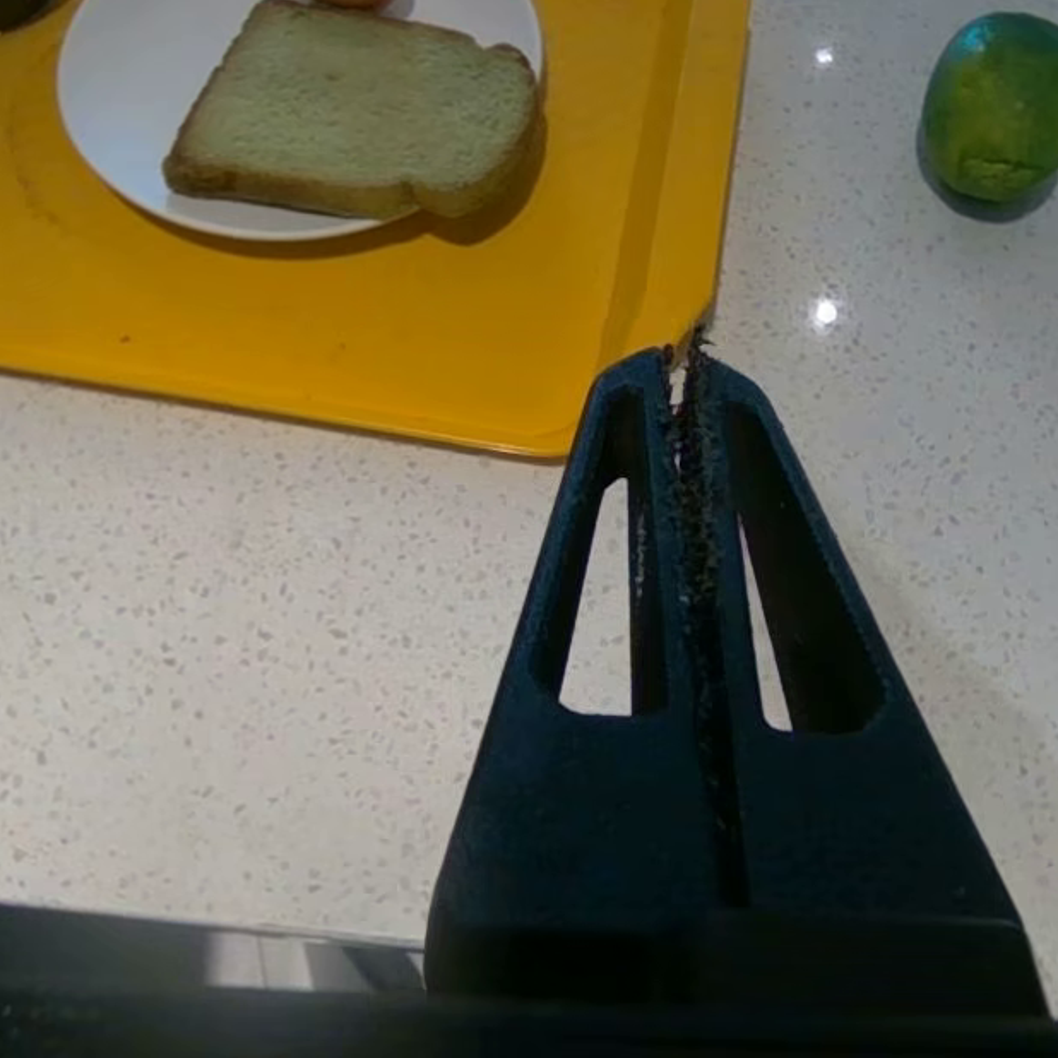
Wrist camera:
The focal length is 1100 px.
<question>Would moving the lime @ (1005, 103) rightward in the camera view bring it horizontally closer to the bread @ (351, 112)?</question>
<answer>no</answer>
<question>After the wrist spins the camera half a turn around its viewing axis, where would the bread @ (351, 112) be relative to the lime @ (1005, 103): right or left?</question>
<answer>right</answer>
